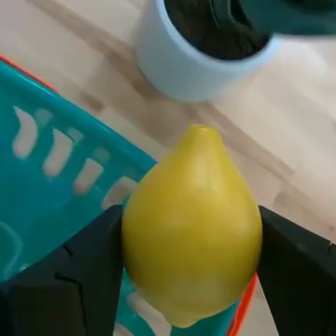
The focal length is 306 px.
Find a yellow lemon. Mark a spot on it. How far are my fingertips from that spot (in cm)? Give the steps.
Where the fingertips would meet: at (195, 218), depth ≈ 10.9 cm
Yellow lemon: at (190, 224), depth ≈ 8.0 cm
Ahead = object depth - fingertip depth = 8.0 - 10.9 = -2.9 cm
Right of the fingertips ≈ -0.4 cm
Down from the fingertips ≈ -0.3 cm
Distance = √(ahead² + right² + down²) = √((-2.9)² + (-0.4)² + (-0.3)²) = 2.9 cm
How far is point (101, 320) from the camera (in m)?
0.07
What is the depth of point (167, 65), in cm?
22.4
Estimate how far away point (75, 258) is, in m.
0.07
